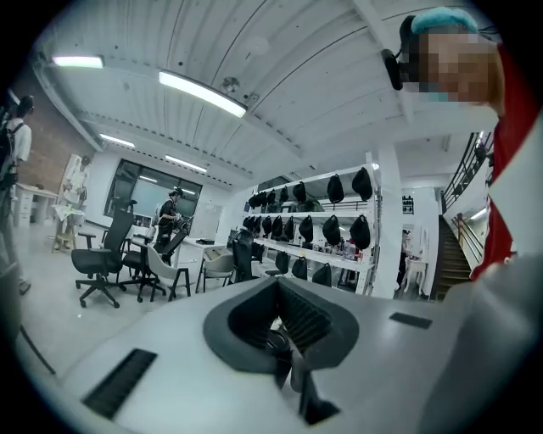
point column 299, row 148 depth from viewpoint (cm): 241
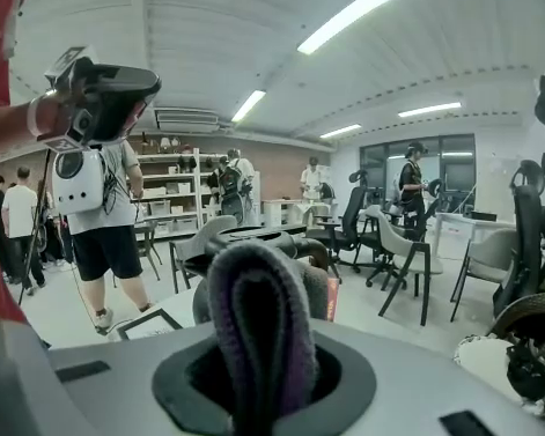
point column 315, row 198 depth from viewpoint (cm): 351
